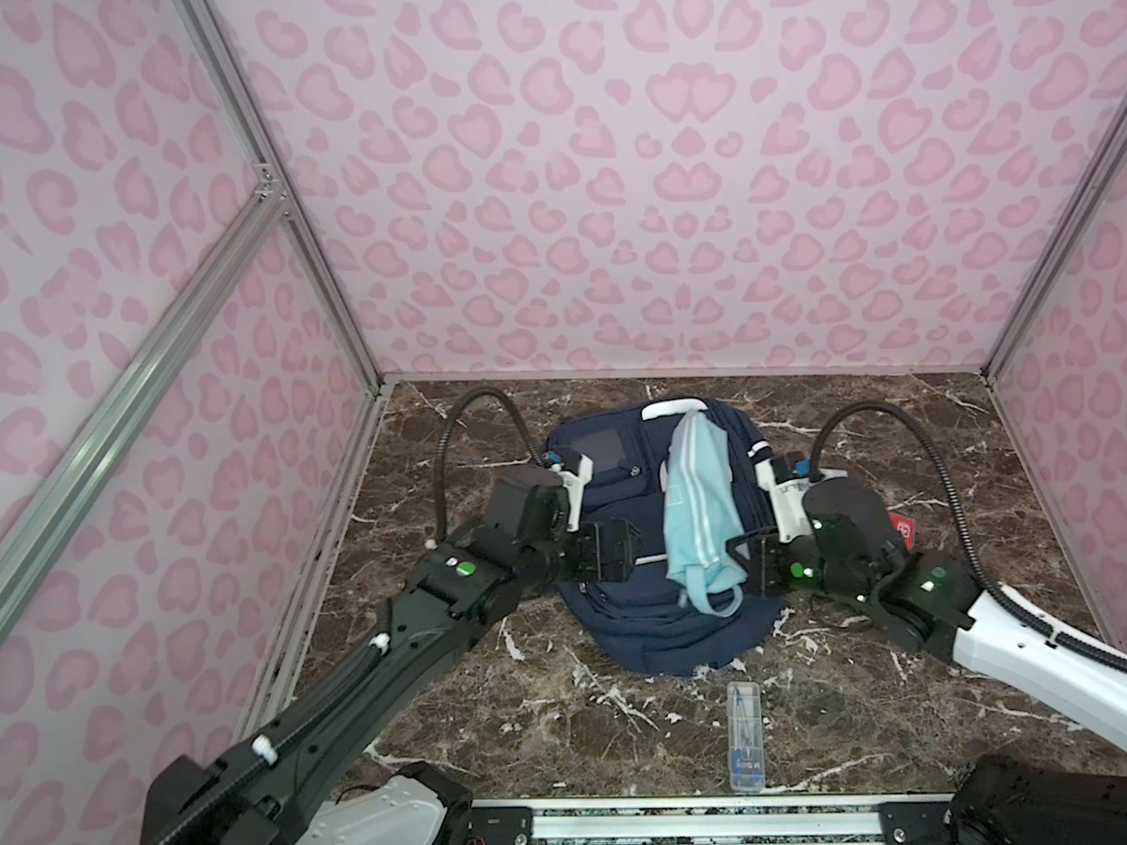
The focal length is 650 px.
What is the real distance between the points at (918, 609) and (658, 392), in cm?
73.9
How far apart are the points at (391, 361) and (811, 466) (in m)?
0.900
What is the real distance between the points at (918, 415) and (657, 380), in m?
0.477
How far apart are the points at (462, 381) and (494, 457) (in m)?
0.203
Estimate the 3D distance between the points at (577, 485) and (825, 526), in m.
0.278
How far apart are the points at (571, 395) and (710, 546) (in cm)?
51.4
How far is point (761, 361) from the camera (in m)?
1.260
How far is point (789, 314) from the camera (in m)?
1.176
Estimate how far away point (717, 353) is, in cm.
124.0
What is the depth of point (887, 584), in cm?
57.0
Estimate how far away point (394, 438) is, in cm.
114.6
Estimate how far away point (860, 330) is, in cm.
120.5
